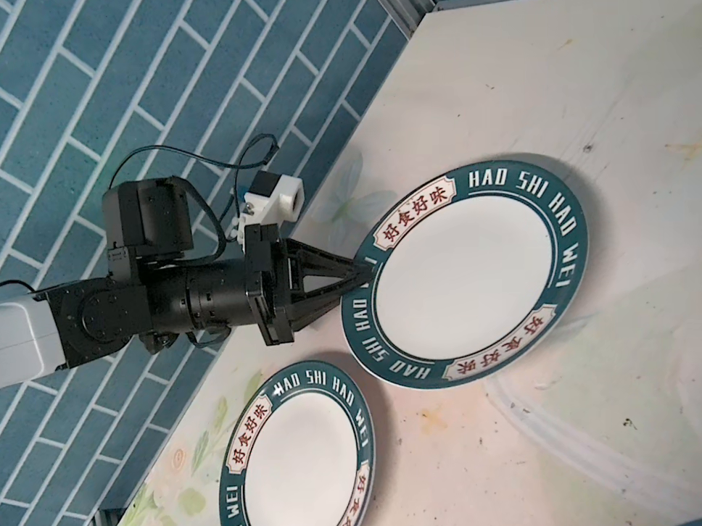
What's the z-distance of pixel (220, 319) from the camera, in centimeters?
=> 38.8 centimeters
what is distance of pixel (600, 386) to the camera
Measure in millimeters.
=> 308 millimeters
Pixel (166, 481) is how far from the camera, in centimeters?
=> 53.2 centimeters
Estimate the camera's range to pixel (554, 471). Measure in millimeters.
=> 298 millimeters
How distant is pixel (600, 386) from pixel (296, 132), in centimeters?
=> 43.8 centimeters
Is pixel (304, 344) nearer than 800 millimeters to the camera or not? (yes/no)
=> yes
